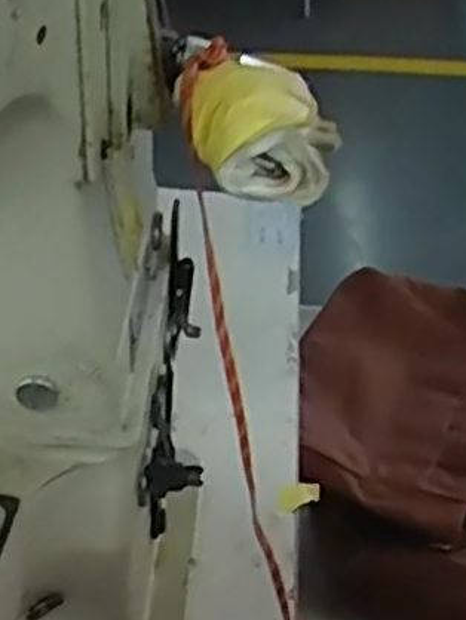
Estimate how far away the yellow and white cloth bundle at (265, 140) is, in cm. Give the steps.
Edge pixels: (191, 137), (340, 137)
Real size ≈ 4.4 cm
Size in pixels = 340 − 191 = 149 px
Focal length ≈ 920 px
Depth = focal length × real size / size in pixels = 920 × 4.4 / 149 = 27.2 cm
